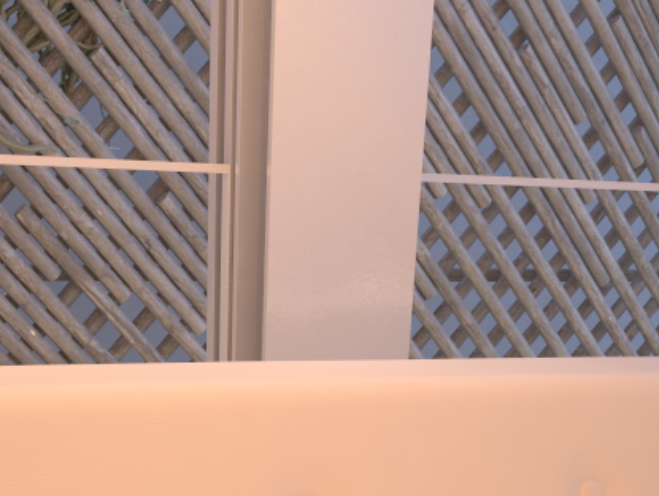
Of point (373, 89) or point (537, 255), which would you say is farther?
point (537, 255)

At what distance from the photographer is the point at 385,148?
1.29 metres

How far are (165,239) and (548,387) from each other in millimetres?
2030

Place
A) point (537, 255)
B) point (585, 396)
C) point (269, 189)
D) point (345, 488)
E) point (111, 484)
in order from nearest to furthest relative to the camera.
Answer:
point (111, 484) < point (345, 488) < point (585, 396) < point (269, 189) < point (537, 255)

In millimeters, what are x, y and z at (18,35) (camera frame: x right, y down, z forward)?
(-596, -374, 2800)

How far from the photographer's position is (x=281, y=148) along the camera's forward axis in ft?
4.11

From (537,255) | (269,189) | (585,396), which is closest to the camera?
(585,396)

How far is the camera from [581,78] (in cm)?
344

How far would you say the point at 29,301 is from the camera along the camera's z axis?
9.04 feet

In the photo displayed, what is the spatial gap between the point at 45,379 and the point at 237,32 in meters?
0.57

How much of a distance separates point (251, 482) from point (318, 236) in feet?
1.52

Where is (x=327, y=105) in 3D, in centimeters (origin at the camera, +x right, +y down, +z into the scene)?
(0, -11, 127)

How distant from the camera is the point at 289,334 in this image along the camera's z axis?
1263 mm

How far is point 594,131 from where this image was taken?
11.5ft

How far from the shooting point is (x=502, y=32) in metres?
3.31

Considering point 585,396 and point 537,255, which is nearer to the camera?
point 585,396

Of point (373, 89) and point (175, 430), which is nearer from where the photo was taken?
point (175, 430)

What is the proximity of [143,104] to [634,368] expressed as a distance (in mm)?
1977

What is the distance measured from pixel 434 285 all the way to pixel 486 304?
0.52 ft

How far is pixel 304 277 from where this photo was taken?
1.27 meters

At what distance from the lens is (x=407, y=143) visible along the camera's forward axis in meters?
1.30

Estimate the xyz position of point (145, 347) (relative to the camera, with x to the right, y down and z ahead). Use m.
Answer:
(-0.39, 0.20, 2.89)

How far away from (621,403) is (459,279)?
8.10 feet
